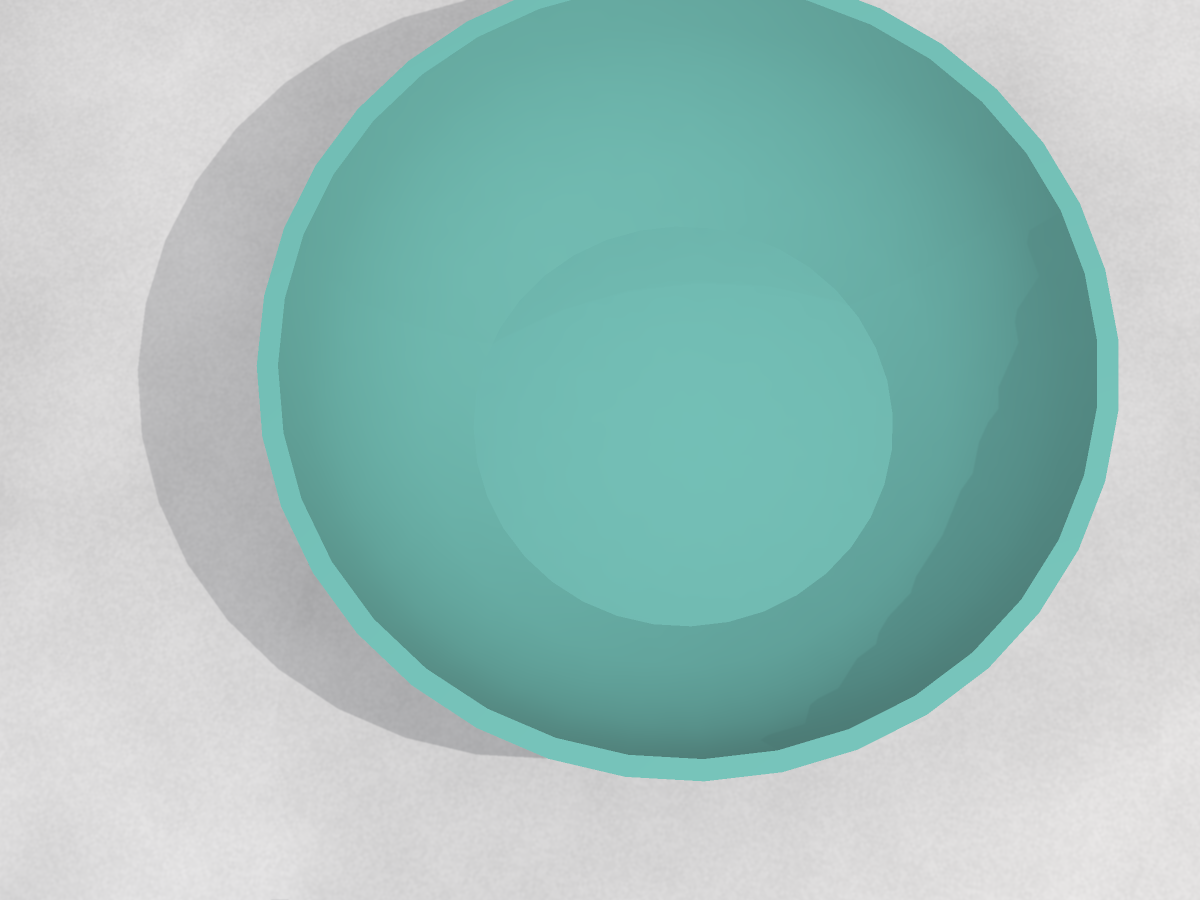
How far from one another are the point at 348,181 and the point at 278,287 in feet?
0.07

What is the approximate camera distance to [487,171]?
0.38 metres

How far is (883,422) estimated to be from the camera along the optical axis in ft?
1.24

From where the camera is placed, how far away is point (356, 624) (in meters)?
0.34

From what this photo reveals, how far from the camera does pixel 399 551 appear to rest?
0.36 meters

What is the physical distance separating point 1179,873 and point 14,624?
0.583 feet

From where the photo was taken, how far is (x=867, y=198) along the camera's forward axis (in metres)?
0.38

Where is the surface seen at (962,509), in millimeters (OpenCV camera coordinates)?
(53, 9, 365)

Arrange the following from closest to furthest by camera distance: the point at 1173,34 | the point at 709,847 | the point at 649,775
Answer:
the point at 649,775
the point at 709,847
the point at 1173,34

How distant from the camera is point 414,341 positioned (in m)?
0.38

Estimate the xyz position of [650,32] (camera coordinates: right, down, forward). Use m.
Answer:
(0.008, -0.063, 0.373)

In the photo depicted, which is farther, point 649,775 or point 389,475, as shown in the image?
point 389,475

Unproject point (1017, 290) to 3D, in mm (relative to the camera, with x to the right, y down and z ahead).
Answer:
(62, -23, 365)

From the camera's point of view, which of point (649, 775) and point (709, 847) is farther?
point (709, 847)

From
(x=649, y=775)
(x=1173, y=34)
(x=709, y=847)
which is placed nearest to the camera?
(x=649, y=775)

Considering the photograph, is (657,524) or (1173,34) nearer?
(657,524)

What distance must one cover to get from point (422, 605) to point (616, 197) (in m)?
0.07

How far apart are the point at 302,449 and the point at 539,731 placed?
5.4 cm

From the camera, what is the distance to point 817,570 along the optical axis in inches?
14.67

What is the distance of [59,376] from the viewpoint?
38.8 cm

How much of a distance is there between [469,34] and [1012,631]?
117 millimetres

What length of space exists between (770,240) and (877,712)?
0.285 feet

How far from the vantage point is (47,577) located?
0.38 meters
